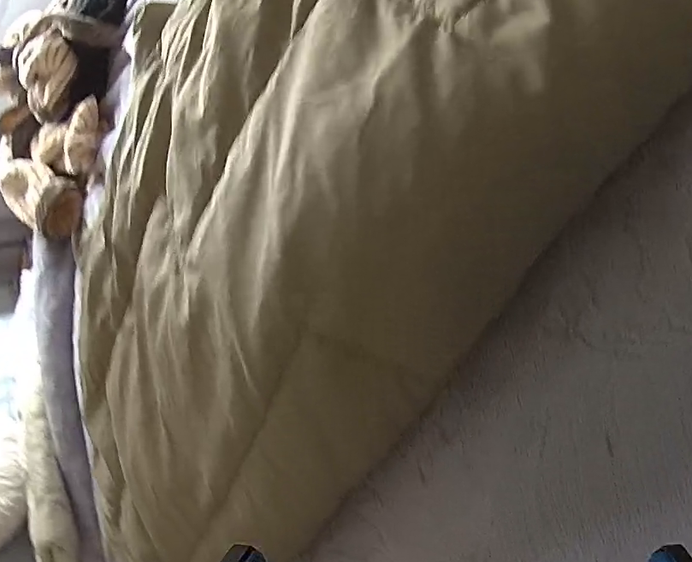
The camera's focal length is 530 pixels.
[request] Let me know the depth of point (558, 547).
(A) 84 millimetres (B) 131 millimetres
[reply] B
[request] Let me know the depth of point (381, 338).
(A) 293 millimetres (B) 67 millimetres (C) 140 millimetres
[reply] C
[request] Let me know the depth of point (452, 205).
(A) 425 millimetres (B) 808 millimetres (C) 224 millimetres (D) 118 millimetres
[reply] D
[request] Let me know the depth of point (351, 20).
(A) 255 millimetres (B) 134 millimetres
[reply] B
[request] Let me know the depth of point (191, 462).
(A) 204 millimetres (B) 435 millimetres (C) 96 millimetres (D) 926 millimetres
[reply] A
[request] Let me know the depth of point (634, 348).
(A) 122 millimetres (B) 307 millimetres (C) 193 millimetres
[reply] A
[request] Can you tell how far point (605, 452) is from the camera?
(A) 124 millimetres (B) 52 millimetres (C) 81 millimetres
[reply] A
